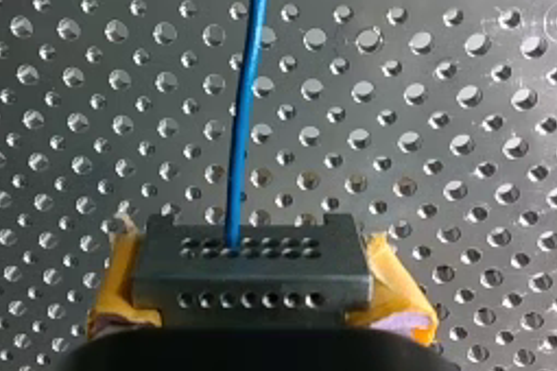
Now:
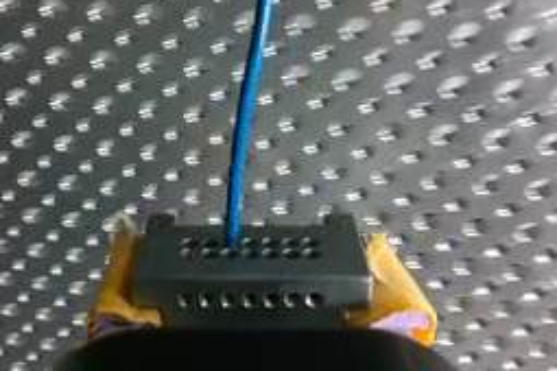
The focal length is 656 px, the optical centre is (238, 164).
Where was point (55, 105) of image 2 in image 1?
[119, 171]
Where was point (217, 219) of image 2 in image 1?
hidden
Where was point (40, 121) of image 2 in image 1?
[102, 186]
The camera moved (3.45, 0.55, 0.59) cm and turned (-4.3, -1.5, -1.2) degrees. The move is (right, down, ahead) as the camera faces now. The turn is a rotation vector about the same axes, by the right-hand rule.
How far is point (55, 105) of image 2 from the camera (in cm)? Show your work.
In image 1: (119, 171)
Lens distortion: small
With the camera's turn undone = (119, 171) rotated by (4.3, 1.5, 1.2) degrees = (137, 119)
Parallax in x = 137 - 55 = 82 px
Pixels from centre = 137 - 238 = -101 px
Depth = (focal length × move right - pixels from centre × move ahead) / parallax = (656 × 3.45 - (-101) × 0.59) / 82 = (2263.2 - (-59.59)) / 82 = 2322.79 / 82 = 28.3 cm
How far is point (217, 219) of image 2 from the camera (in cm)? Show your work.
In image 1: hidden, so can't triangulate
Depth ≈ 29.7 cm
